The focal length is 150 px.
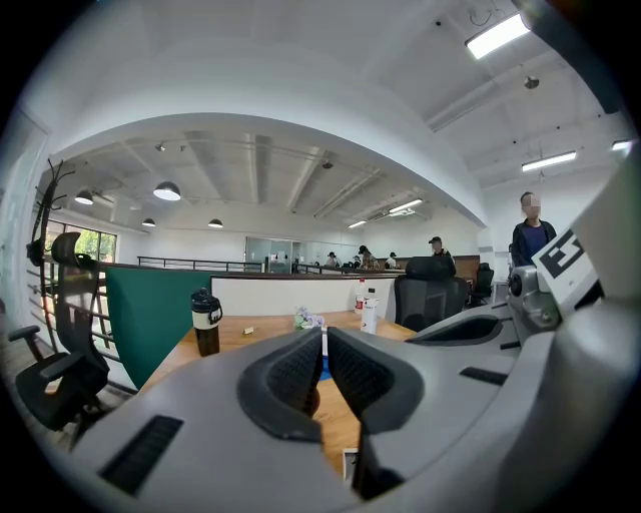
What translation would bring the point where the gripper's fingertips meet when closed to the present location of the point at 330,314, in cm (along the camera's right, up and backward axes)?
(4.6, -30.5, -78.1)

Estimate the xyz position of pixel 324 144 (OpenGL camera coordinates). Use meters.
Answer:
(0.025, 0.978, -1.161)

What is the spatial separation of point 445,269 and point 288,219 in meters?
5.070

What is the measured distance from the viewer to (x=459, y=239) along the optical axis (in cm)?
320.6

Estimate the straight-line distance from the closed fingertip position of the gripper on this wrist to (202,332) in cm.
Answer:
46.3

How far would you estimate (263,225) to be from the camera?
199.80 inches

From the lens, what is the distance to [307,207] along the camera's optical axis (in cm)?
551.8

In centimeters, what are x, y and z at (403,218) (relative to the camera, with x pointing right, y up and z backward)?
(272.0, 122.1, -460.4)

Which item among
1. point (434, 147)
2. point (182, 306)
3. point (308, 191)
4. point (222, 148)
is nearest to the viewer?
point (182, 306)

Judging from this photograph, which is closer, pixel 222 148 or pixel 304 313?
pixel 304 313

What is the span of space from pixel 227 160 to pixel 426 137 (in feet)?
13.568

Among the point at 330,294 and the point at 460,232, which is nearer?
the point at 330,294

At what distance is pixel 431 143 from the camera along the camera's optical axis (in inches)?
65.80

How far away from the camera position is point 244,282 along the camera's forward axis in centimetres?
75.3

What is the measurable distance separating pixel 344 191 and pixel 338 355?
182.72 inches

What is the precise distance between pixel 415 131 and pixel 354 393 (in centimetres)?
264.8

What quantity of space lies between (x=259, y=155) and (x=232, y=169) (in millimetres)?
981

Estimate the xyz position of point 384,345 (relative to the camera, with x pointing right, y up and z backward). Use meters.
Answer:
(0.035, -0.050, -0.074)

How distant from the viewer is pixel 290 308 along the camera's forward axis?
2.755 feet

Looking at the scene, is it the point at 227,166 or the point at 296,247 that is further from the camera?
the point at 296,247

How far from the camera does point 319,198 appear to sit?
4.925 m

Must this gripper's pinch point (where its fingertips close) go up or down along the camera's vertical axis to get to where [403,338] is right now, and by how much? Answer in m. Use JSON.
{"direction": "down", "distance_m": 0.310}

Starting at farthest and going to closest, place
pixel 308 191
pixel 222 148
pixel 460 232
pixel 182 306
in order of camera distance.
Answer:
pixel 308 191
pixel 460 232
pixel 222 148
pixel 182 306

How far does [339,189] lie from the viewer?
4360mm

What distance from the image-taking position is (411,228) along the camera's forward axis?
4.381 m

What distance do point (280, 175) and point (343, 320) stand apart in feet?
13.882

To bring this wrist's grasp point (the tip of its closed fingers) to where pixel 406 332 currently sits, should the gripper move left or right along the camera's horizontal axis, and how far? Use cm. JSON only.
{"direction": "right", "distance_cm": 40.0}
